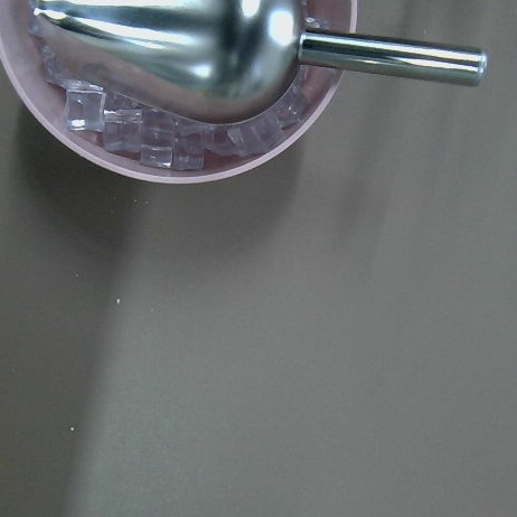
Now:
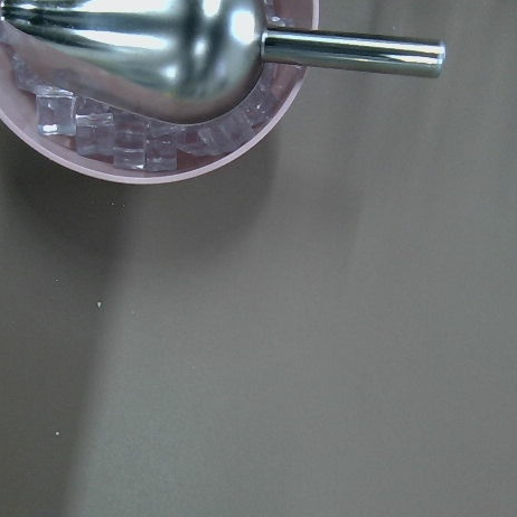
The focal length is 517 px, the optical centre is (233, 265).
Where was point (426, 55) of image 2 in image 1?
[466, 63]
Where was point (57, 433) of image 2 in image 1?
[72, 429]
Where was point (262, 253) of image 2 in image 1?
[283, 255]
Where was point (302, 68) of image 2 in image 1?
[337, 72]
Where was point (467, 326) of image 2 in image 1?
[486, 336]
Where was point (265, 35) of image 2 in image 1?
[303, 37]
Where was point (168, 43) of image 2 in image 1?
[205, 41]
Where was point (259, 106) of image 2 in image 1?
[290, 108]
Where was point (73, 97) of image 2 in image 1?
[103, 93]
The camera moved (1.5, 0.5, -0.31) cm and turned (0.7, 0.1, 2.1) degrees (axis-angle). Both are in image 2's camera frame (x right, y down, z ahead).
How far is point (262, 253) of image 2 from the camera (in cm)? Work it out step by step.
In image 1: (283, 255)
Lens distortion: small
With the camera's turn undone = (283, 255) rotated by (-0.7, -0.1, -2.1) degrees = (282, 260)
Shift in x = 282 - 262 = 20 px
Pixels from centre = 282 - 233 = 49 px
Depth = (focal length * move right - pixels from centre * move ahead) / shift = (517 * 1.5 - 49 * (-0.31)) / 20 = (775.5 - (-15.19)) / 20 = 790.69 / 20 = 39.5 cm
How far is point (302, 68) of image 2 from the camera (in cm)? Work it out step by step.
In image 1: (337, 72)
Lens distortion: small
With the camera's turn undone = (337, 72) rotated by (-0.7, -0.1, -2.1) degrees = (329, 76)
Shift in x = 329 - 302 = 27 px
Pixels from centre = 329 - 233 = 96 px
Depth = (focal length * move right - pixels from centre * move ahead) / shift = (517 * 1.5 - 96 * (-0.31)) / 27 = (775.5 - (-29.76)) / 27 = 805.26 / 27 = 29.8 cm
